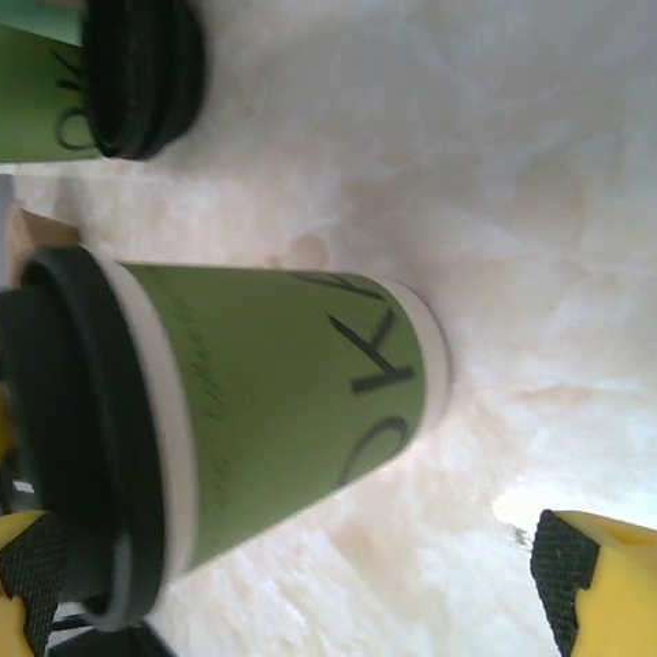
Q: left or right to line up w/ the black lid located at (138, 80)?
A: It's left for the black lid located at (138, 80).
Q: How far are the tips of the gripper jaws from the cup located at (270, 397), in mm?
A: Approximately 33 mm.
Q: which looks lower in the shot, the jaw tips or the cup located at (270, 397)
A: In the shot, the jaw tips appear lower than the cup located at (270, 397).
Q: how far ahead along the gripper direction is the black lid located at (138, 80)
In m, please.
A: Approx. 0.194 m.
